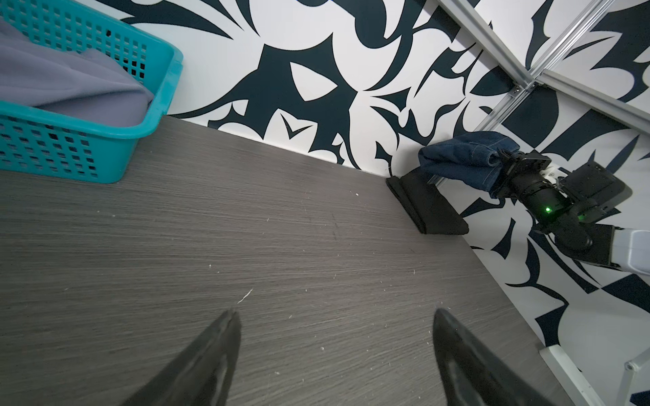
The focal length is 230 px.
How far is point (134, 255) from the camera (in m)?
0.251
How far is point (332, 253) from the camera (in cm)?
40.1
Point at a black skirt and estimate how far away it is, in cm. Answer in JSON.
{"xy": [436, 210], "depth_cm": 64.0}
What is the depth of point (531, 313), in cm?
61.3
